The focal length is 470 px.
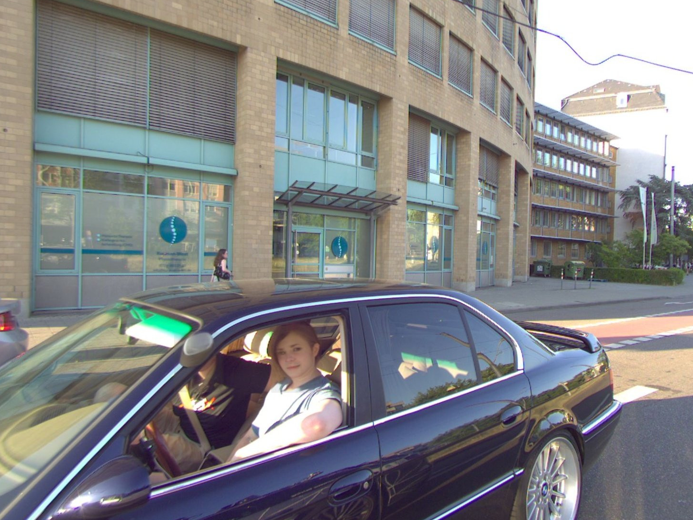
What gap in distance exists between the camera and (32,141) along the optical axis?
1089cm

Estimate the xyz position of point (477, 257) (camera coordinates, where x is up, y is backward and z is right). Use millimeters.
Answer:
(116, -21070, 5917)

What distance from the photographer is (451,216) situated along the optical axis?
21001 millimetres

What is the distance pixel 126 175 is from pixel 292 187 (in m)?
4.27

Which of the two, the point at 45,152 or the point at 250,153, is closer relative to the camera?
the point at 45,152

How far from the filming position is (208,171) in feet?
43.3

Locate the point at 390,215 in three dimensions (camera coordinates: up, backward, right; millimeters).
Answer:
(1475, -16521, 1547)

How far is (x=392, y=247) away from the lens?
1659cm

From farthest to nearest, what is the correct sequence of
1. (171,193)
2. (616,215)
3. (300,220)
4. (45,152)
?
(616,215) > (300,220) > (171,193) > (45,152)

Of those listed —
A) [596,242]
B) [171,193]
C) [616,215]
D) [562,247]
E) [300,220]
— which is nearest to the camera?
[171,193]

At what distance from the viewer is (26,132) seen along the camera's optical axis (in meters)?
10.4

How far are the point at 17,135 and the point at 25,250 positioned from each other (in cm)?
229

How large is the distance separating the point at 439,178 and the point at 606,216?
44.1m

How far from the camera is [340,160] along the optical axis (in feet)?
52.1

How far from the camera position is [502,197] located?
25.0 m

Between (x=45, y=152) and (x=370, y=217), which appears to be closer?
(x=45, y=152)

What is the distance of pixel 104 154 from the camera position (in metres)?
11.6

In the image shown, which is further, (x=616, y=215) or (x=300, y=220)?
(x=616, y=215)

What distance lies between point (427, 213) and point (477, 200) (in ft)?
10.8

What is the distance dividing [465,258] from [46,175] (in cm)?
1532

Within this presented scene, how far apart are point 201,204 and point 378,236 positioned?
6348mm

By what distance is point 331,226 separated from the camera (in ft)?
51.5

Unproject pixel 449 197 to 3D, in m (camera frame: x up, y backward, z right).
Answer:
(2.63, -20.53, 4.52)
